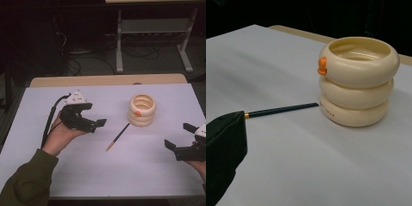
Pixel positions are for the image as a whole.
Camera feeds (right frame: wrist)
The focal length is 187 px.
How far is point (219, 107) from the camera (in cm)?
30.9
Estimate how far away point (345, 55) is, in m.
0.273
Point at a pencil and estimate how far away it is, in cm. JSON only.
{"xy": [282, 110], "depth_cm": 29.2}
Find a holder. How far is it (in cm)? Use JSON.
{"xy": [359, 80], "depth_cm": 21.0}
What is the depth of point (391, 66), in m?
0.213
